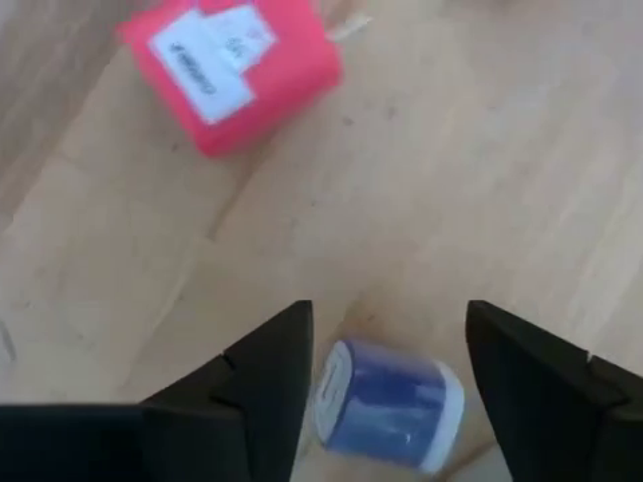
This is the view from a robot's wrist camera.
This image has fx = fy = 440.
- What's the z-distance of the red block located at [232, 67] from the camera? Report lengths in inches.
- Estimated at 3.4 in.
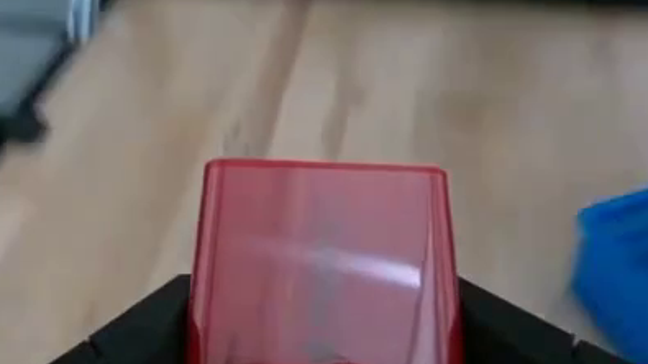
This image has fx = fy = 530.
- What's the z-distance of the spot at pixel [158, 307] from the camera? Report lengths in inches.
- Estimated at 3.3 in.
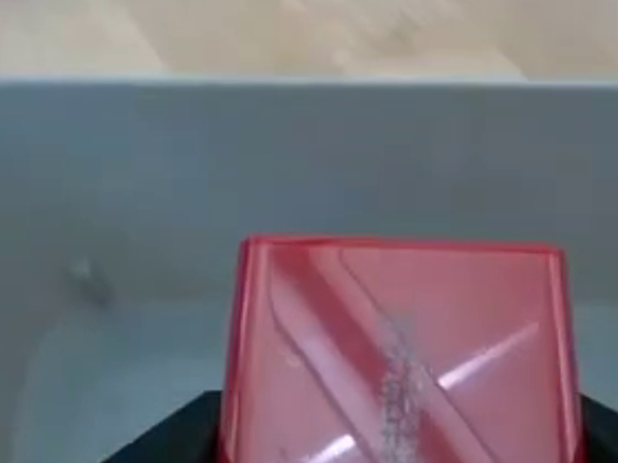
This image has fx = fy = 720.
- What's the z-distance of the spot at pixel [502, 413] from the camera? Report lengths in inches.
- Estimated at 3.1 in.
